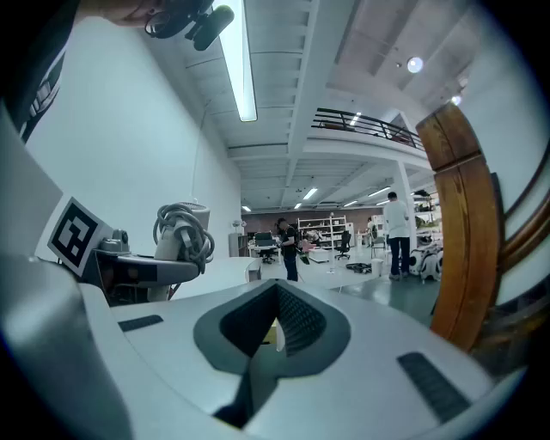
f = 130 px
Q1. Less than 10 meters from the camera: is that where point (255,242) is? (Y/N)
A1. Y

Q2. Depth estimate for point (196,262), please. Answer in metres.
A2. Estimated at 0.16 meters.

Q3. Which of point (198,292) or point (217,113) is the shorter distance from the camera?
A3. point (198,292)

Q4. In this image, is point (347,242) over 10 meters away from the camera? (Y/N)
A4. N

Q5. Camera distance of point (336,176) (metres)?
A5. Looks like 3.58 meters.

